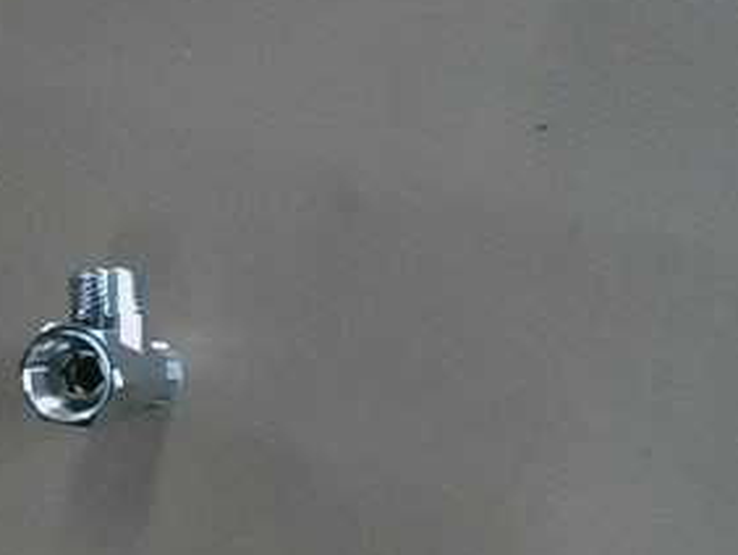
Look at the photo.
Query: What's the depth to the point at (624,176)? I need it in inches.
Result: Roughly 12.9 in.
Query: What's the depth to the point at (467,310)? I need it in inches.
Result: Roughly 13.0 in.
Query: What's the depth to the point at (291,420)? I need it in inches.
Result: Roughly 13.3 in.
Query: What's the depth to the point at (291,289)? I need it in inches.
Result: Roughly 13.4 in.
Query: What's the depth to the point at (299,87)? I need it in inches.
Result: Roughly 13.5 in.
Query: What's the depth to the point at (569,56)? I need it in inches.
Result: Roughly 13.0 in.
